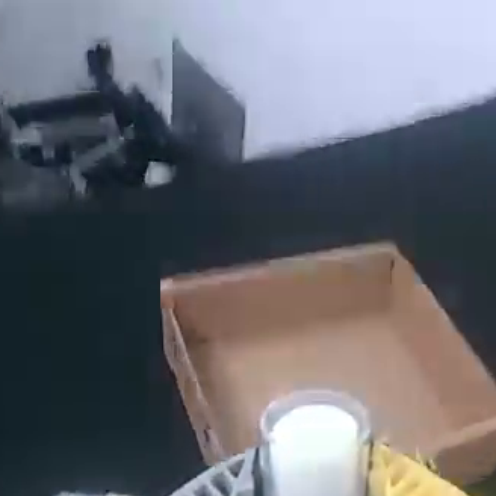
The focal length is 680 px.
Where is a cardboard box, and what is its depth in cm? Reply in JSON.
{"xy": [347, 319], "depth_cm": 47.9}
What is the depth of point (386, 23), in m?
0.835
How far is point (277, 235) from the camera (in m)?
0.548
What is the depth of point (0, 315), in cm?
44.5
